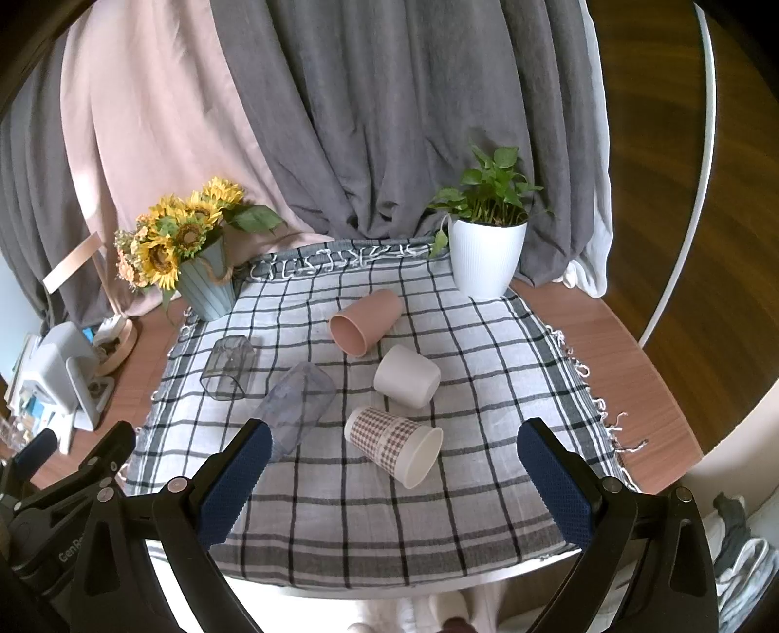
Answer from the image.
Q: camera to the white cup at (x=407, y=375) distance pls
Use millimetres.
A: 353 mm
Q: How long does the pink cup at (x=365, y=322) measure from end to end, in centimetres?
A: 12.1 cm
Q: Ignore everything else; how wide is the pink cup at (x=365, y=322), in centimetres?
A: 6.6 cm
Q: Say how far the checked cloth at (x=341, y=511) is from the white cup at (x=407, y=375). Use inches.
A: 7.0 in
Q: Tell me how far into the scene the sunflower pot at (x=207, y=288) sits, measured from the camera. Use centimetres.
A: 49.8 cm
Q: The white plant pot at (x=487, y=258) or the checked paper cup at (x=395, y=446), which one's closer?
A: the checked paper cup
